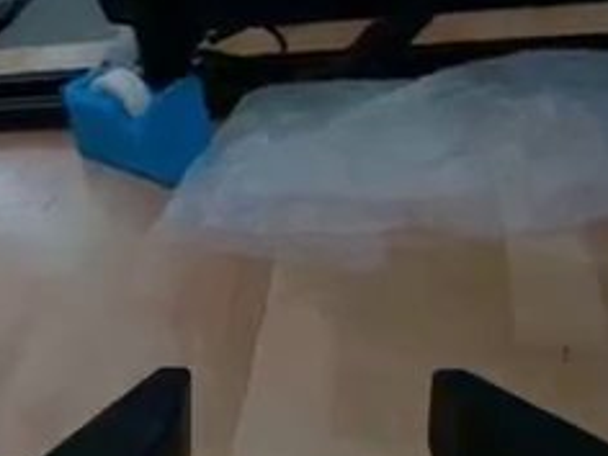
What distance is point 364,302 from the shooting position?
1.476ft

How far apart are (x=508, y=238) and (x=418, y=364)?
117mm

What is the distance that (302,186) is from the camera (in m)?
0.531

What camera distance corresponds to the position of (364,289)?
0.461m

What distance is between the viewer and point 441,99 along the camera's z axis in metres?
0.561

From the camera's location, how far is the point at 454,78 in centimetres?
57.6

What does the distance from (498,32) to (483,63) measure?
3.08 inches

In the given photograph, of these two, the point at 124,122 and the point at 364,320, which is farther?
the point at 124,122

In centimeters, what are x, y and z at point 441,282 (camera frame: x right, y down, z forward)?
(7.4, 3.0, 45.9)

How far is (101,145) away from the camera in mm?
594

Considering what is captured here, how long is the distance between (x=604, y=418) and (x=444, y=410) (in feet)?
0.973

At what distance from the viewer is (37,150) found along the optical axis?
2.092ft

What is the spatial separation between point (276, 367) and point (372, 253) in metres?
0.104

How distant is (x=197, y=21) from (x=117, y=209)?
148mm

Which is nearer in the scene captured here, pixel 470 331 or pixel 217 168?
pixel 470 331

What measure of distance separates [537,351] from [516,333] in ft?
0.050

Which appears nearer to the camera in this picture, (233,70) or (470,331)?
(470,331)

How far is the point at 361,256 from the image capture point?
486mm

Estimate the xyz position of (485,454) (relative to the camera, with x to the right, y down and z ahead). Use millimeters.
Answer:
(19, 24, 89)

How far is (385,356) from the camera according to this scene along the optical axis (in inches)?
16.31

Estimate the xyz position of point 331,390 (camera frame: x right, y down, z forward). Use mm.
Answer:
(12, 78, 398)
